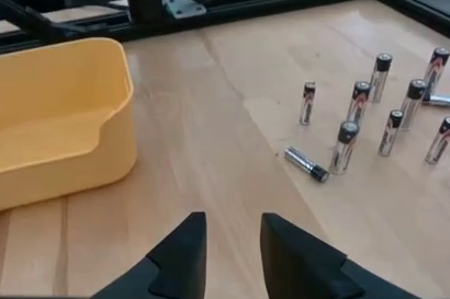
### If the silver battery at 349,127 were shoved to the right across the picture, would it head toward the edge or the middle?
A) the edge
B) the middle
A

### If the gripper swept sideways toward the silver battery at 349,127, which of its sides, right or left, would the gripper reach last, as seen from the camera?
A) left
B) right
B

